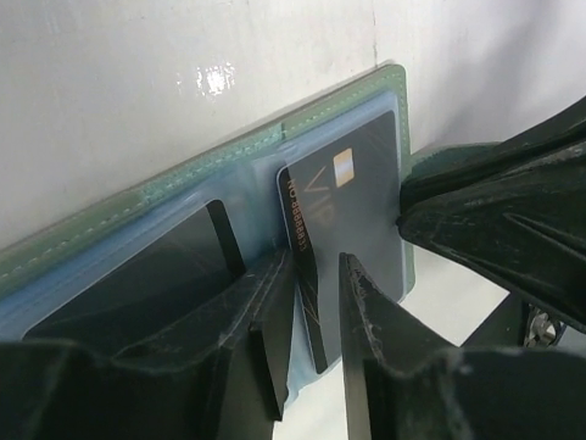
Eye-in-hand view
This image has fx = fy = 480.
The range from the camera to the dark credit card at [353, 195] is 16.3cm.
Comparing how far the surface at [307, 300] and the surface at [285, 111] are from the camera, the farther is the surface at [307, 300].
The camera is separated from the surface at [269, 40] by 12.7cm.
